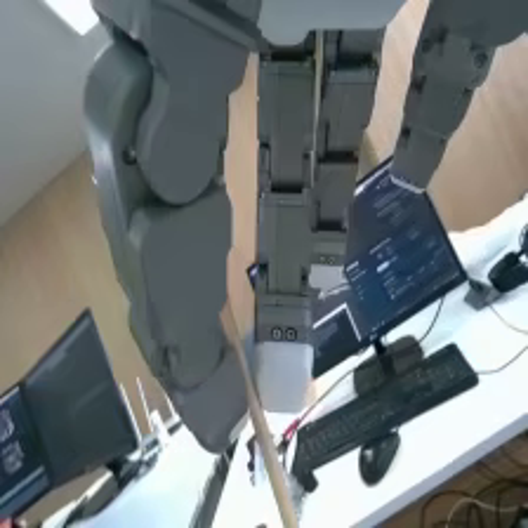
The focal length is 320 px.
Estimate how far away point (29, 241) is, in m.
2.962
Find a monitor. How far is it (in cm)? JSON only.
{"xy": [69, 418], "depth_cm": 99.7}
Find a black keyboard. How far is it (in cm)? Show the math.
Position in the image: (444, 375)
Endpoints: (296, 458), (464, 363)
Span in the image = √((464 - 296)² + (458 - 363)²) = 193 px
True span ≈ 42.3 cm
Distance = focal length × true span / span in the image = 320 × 42.3 / 193 = 70.1 cm
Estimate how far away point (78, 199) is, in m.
2.897
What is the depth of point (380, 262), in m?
0.907
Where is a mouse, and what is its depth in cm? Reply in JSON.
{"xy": [375, 456], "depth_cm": 61.3}
